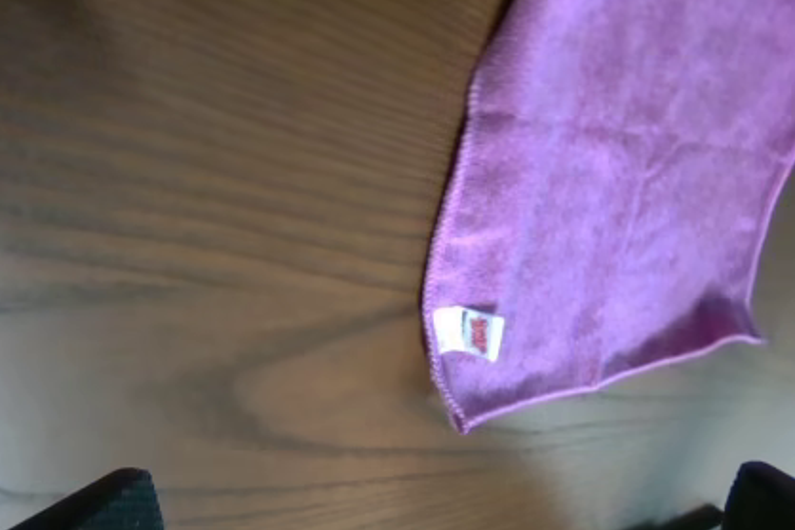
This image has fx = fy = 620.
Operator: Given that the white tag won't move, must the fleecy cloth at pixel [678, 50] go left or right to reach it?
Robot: left
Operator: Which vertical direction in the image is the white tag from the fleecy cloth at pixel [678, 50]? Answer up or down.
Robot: down
